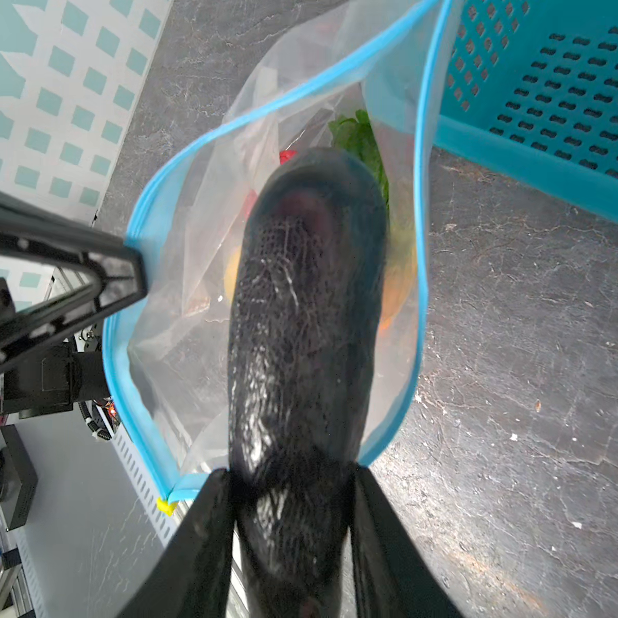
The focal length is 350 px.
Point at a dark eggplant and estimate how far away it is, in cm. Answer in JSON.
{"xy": [303, 321], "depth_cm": 8.0}
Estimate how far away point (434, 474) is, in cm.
25.6
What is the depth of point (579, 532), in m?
0.208
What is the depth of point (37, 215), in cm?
10.6
